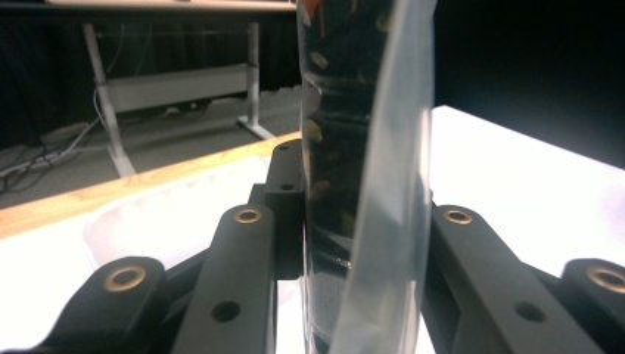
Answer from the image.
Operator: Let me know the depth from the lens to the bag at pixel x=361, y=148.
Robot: 0.07m
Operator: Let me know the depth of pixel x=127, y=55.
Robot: 1.58m
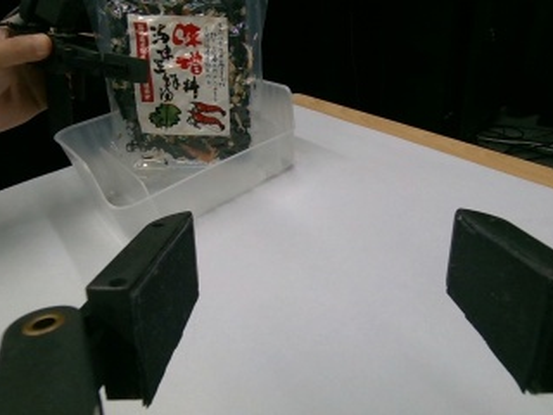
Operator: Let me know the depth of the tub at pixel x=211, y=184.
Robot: 0.39m
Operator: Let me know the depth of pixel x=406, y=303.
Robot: 0.27m
